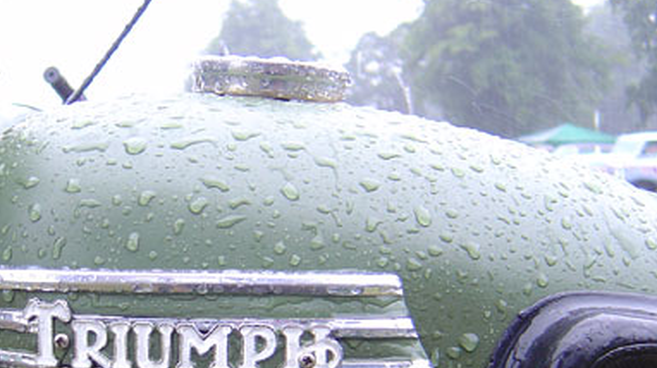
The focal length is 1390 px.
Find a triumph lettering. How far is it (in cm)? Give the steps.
Pixel: (181, 344)
Edges: (36, 334), (339, 355)
Apparent span = √((339 - 36)² + (355 - 334)²) = 304 px
True span ≈ 13.0 cm
Distance = focal length · true span / apparent span = 1390 · 13.0 / 304 = 59.4 cm
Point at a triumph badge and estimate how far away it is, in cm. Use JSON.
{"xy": [214, 346], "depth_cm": 59.4}
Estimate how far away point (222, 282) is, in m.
0.596
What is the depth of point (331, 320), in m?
0.594
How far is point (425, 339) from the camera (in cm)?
60.3
